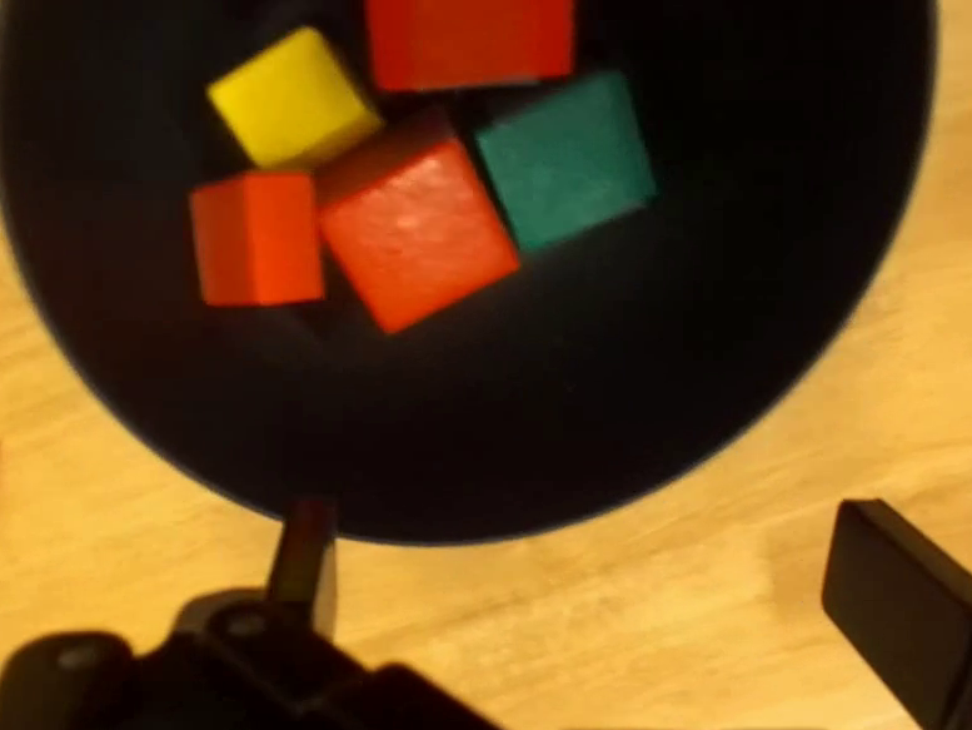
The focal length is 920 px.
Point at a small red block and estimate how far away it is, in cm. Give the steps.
Pixel: (253, 210)
Opposite edges: (250, 173), (263, 306)
Apparent size = √((263 - 250)² + (306 - 173)²) = 134 px
Physical size ≈ 2.8 cm
Distance = focal length × physical size / apparent size = 920 × 2.8 / 134 = 19.2 cm
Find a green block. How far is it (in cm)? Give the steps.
Pixel: (564, 154)
Opposite edges: (497, 191), (640, 131)
Apparent size = √((640 - 497)² + (191 - 131)²) = 155 px
Physical size ≈ 3.4 cm
Distance = focal length × physical size / apparent size = 920 × 3.4 / 155 = 20.2 cm
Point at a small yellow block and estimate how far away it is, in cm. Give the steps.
Pixel: (292, 104)
Opposite edges: (239, 142), (347, 74)
Apparent size = √((347 - 239)² + (142 - 74)²) = 128 px
Physical size ≈ 2.8 cm
Distance = focal length × physical size / apparent size = 920 × 2.8 / 128 = 20.1 cm
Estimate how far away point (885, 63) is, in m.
0.168
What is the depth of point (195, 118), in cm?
21.2
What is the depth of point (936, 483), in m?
0.304
